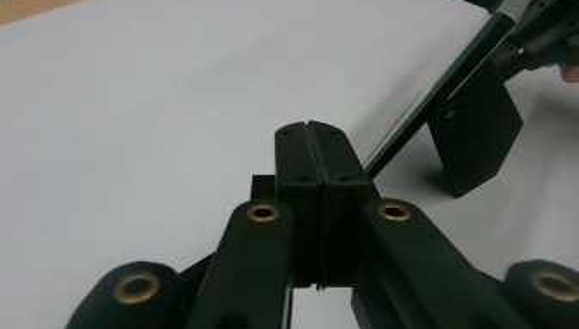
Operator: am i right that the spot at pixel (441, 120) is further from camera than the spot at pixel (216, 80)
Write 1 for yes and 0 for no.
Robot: 0
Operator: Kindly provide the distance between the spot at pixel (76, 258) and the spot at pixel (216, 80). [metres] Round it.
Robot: approximately 0.18 meters
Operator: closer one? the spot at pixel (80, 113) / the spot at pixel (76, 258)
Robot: the spot at pixel (76, 258)
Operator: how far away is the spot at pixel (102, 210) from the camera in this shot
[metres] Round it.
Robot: approximately 0.22 meters
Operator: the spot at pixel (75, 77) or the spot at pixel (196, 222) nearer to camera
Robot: the spot at pixel (196, 222)
